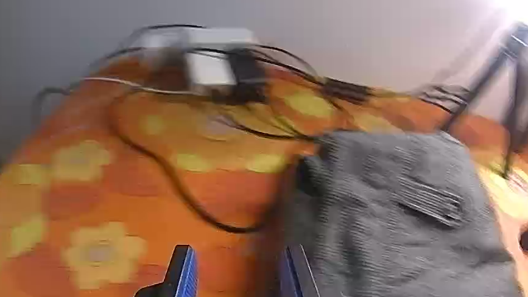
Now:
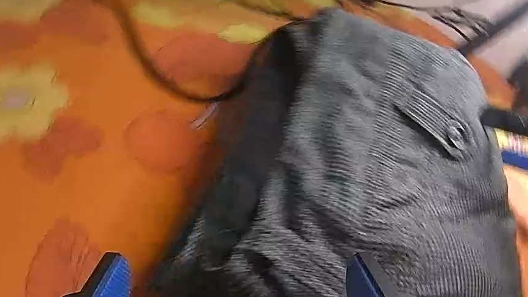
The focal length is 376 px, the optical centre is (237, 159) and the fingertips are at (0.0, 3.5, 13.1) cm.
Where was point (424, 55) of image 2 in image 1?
[416, 149]
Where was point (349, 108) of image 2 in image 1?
[362, 215]
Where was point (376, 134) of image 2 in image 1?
[386, 230]
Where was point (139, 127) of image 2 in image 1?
[204, 262]
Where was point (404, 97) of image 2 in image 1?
[405, 192]
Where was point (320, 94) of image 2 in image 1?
[336, 211]
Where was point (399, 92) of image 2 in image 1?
[400, 189]
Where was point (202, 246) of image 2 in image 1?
out of view
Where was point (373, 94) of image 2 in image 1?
[379, 199]
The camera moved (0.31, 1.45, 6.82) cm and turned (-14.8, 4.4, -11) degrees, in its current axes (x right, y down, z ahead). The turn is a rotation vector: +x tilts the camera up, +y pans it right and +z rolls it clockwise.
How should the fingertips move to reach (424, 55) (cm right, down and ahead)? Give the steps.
Same point in image 1: (416, 149)
Lens distortion: too large to triangulate
Depth ≈ 23.7 cm
Right of the camera ≈ 13.3 cm
Down from the camera ≈ -7.4 cm
Offset = (right, down, depth) - fingertips = (13.3, -7.4, 23.7) - (0.0, 3.5, 13.1) = (13.3, -10.9, 10.6) cm
Between the fingers? no
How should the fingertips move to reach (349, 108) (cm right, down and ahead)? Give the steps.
Same point in image 1: (362, 215)
Lens distortion: too large to triangulate
Depth ≈ 21.0 cm
Right of the camera ≈ 6.5 cm
Down from the camera ≈ -3.0 cm
Offset = (right, down, depth) - fingertips = (6.5, -3.0, 21.0) - (0.0, 3.5, 13.1) = (6.5, -6.5, 7.9) cm
Between the fingers? no
